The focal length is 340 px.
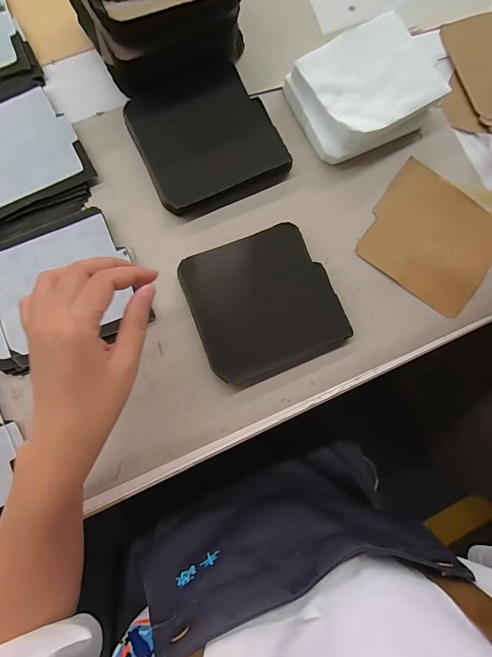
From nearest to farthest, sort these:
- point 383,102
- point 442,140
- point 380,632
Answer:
point 380,632 → point 383,102 → point 442,140

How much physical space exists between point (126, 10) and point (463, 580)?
520mm

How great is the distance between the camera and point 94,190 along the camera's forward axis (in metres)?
0.36

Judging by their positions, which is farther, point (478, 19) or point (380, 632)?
point (478, 19)

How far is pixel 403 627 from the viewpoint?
0.22 m

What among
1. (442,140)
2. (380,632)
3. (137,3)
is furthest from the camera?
(442,140)

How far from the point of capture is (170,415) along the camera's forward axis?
33.3cm

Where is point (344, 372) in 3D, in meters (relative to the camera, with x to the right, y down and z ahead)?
(0.098, 0.044, 0.345)

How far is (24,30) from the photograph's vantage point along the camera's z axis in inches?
14.73

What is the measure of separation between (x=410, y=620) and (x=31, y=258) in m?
0.42

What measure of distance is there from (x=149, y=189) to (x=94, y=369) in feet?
0.73

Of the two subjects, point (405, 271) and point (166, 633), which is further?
point (405, 271)

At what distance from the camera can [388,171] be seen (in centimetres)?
38.1

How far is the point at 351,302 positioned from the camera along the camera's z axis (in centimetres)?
35.6

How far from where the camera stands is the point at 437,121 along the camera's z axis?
0.38 m

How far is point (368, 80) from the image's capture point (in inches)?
13.75

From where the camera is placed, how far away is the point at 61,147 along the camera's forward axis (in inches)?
13.89

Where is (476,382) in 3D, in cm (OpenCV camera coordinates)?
(47.3, 11.2, 70.9)

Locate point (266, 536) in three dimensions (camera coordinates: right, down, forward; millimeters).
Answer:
(18, 178, 295)

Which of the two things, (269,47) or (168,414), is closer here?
(168,414)

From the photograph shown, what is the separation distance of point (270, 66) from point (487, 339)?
0.60m

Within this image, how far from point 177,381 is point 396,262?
0.838ft

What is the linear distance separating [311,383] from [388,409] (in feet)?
3.31
